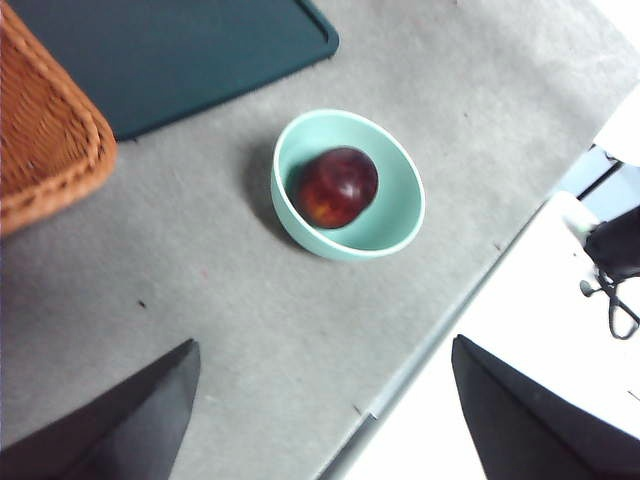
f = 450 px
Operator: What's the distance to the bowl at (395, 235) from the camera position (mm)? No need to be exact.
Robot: approx. 341 mm
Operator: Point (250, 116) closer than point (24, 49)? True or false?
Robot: false
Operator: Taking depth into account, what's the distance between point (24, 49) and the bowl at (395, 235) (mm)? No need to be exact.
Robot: approx. 260 mm
